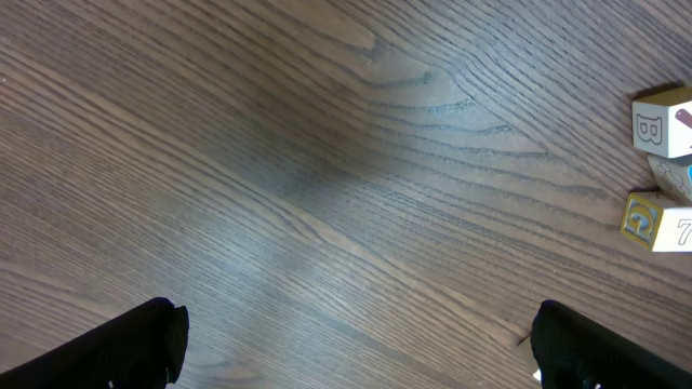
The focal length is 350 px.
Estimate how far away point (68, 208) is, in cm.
25.7
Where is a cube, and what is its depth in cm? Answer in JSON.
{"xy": [662, 111], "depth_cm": 19.2}
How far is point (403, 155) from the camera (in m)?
0.234
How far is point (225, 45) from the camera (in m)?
0.214
